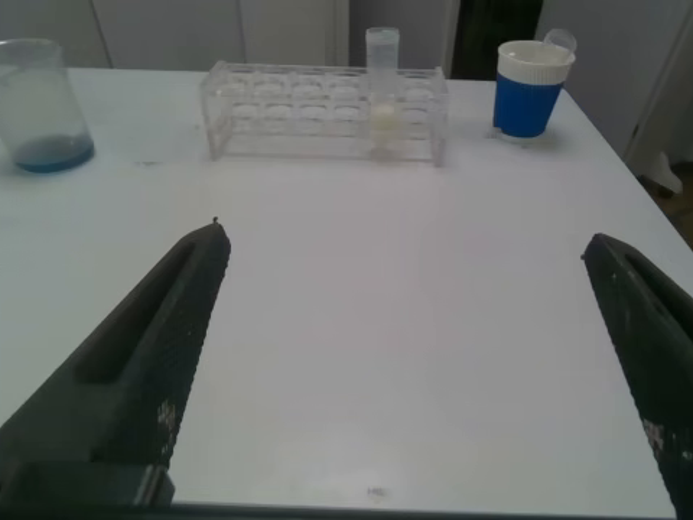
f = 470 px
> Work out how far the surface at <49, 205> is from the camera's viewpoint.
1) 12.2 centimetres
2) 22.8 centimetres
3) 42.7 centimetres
3
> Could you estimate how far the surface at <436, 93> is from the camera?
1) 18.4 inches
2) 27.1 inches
1
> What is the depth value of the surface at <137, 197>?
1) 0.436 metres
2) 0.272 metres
1
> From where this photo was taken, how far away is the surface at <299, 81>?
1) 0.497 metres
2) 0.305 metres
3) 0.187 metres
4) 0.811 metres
1
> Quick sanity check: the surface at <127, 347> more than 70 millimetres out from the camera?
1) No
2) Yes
2
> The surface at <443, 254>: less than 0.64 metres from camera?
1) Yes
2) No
1
